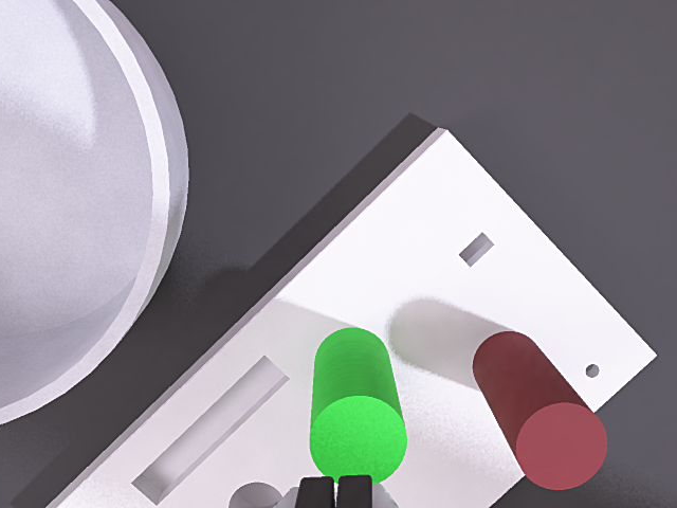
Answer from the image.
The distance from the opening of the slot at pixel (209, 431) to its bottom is 1 cm.
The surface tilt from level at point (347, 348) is 90 degrees.
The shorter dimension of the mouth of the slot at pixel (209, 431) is 1 cm.
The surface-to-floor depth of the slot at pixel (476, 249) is 1 cm.
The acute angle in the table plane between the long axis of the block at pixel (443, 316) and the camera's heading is 48 degrees.
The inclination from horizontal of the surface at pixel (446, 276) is 0 degrees.
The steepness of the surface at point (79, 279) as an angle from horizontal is 0 degrees.
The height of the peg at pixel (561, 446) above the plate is 7 cm.
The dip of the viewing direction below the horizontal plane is 79 degrees.
